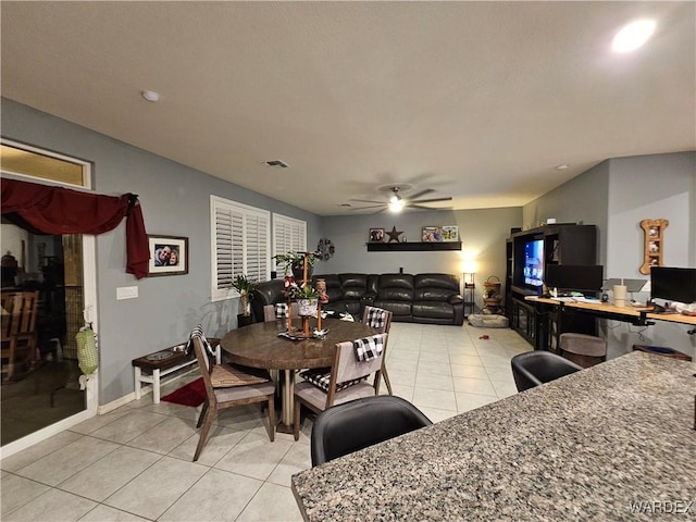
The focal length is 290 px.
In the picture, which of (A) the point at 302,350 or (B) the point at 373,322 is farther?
(B) the point at 373,322

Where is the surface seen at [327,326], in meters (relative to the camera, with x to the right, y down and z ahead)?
(-0.21, 0.70, 3.11)

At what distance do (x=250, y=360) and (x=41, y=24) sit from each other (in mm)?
2237

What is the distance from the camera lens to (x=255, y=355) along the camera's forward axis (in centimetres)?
219

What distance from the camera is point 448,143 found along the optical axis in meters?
3.05

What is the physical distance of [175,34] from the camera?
158cm

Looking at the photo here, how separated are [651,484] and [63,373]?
160 inches

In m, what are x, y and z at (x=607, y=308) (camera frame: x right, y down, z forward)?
(2.71, 0.49, 3.04)

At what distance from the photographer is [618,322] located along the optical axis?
141 inches

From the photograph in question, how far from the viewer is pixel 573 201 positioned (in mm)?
4375

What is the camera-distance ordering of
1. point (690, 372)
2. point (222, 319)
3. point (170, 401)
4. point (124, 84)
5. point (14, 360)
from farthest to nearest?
point (222, 319)
point (170, 401)
point (14, 360)
point (124, 84)
point (690, 372)

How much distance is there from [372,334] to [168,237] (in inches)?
106

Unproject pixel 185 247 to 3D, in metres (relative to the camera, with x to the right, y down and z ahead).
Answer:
(-2.11, -0.18, 3.77)

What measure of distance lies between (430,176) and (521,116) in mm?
1836

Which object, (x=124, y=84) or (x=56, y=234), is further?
(x=56, y=234)

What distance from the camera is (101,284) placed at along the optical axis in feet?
9.27

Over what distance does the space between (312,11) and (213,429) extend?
3093 mm

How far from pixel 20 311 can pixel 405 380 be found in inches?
146

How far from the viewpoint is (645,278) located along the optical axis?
11.4ft

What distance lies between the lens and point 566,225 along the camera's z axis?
398 cm

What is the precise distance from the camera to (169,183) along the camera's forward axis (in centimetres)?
356

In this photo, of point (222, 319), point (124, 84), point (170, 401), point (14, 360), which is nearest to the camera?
point (124, 84)

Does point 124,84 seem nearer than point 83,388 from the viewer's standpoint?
Yes
